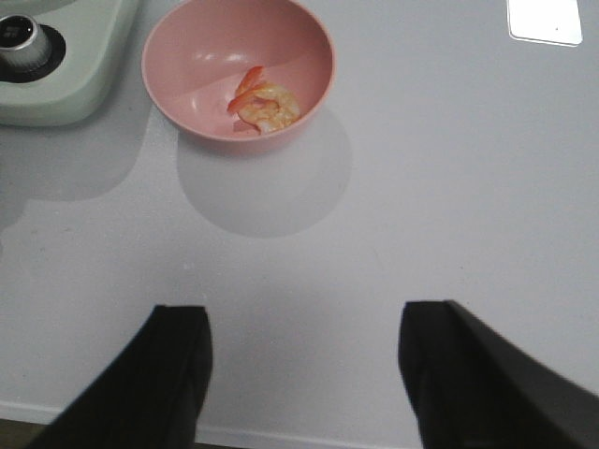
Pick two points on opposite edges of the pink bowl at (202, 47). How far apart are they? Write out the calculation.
True size ≈ 12.8 cm
Edge pixels: (142, 76), (332, 76)
Apparent size = 332 - 142 = 190 px
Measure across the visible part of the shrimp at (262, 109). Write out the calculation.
True size ≈ 3.7 cm
Edge pixels: (253, 124), (279, 85)
Apparent size = √((279 - 253)² + (124 - 85)²) = 47 px
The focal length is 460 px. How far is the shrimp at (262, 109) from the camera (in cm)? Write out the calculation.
Depth = focal length × true size / apparent size = 460 × 3.7 / 47 = 36.2 cm
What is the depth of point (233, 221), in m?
0.338
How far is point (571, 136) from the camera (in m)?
0.378
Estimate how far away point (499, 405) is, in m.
0.083
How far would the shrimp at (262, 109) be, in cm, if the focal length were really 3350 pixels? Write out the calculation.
Depth = focal length × true size / apparent size = 3350 × 3.7 / 47 = 263.7 cm
